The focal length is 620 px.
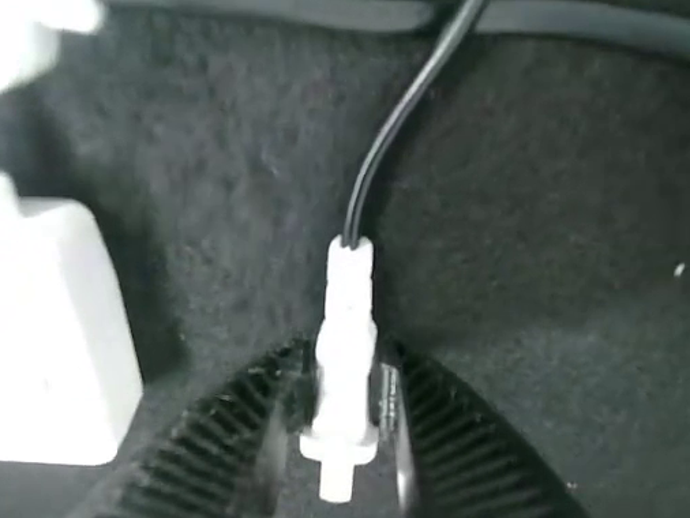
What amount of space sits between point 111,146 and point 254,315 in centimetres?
4.0

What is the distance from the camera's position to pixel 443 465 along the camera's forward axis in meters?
0.092

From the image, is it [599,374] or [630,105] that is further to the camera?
[599,374]

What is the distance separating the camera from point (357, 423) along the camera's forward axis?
11.4 centimetres

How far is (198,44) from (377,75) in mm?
27

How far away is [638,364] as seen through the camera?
0.405 ft

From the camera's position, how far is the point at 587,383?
5.00 inches

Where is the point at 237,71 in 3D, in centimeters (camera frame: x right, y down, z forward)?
(-1.6, -2.9, 9.6)

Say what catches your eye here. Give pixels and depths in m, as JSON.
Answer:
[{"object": "white two-prong plug", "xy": [344, 353], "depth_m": 0.111}]

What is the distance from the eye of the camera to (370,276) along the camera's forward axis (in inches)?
4.30

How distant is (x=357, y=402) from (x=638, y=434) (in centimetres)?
6.6

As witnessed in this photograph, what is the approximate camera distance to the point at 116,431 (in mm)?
118

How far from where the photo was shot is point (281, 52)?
0.307 ft

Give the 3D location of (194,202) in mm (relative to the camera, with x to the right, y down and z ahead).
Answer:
(-26, -10, 109)

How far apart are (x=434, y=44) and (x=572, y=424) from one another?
8.8 cm

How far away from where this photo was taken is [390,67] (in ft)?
0.308

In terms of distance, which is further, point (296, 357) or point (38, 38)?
point (296, 357)

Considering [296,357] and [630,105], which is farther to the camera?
[296,357]
